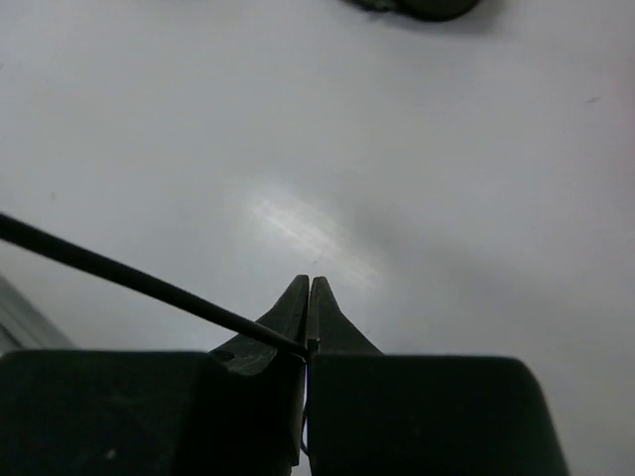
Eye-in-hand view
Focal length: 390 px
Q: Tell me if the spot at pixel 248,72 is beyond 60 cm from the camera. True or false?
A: false
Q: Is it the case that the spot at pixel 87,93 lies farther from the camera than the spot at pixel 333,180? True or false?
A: true
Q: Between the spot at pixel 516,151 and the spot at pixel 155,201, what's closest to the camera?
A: the spot at pixel 516,151
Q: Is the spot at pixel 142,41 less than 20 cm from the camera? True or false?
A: false
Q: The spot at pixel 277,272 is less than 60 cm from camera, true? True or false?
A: true
